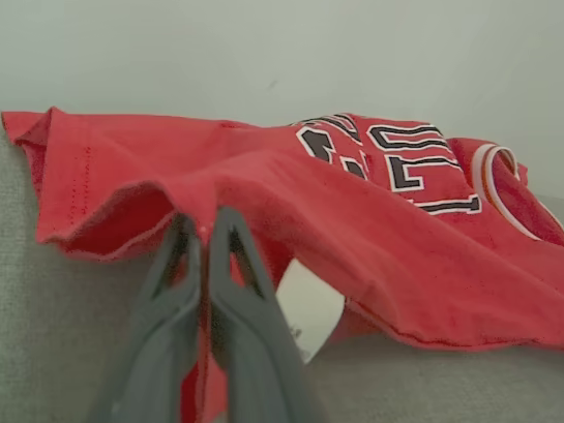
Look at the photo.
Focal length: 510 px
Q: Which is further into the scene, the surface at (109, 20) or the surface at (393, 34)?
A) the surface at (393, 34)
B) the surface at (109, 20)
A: A
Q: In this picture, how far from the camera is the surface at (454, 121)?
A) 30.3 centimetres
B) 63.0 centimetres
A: B
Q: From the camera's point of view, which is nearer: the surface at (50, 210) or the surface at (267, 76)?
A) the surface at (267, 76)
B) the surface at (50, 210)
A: B
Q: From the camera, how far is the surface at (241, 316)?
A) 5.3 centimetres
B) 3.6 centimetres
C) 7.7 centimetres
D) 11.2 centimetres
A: C
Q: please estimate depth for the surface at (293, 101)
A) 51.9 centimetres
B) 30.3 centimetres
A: A
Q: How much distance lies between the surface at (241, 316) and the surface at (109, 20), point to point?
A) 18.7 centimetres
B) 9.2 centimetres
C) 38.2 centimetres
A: C
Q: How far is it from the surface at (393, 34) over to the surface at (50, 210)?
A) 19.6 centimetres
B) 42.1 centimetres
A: B
